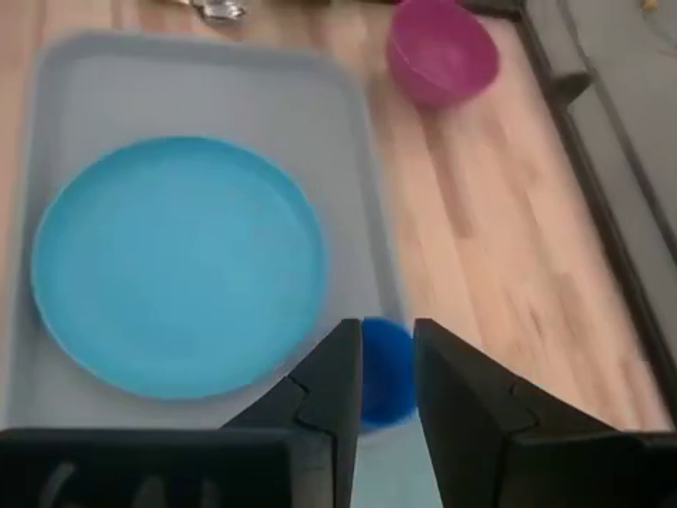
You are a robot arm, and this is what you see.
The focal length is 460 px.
Which way in the image should the gripper move, vertically, to close in on the cup at pixel column 384, row 370? Reply with up or down.
Down

Horizontally, relative to the plate at pixel column 179, row 265, is the cup at pixel column 384, row 370 left or right in the picture?
Right

Answer up or down. In the frame, which way is the cup at pixel column 384, row 370 from the plate at pixel column 179, row 265?
Down

